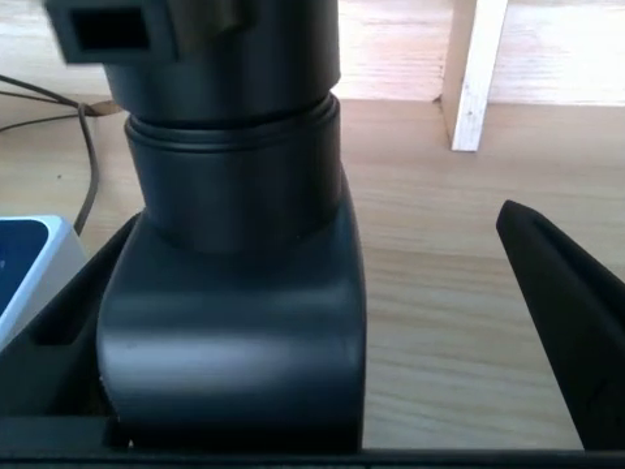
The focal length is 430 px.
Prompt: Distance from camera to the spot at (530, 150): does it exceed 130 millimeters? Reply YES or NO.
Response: YES

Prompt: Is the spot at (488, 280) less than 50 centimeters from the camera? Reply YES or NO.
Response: YES

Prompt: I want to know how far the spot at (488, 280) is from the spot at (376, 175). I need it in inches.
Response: 4 inches

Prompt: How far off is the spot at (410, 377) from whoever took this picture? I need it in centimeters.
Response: 17 centimeters

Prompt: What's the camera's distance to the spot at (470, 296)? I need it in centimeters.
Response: 20 centimeters

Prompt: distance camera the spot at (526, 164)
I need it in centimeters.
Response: 30 centimeters

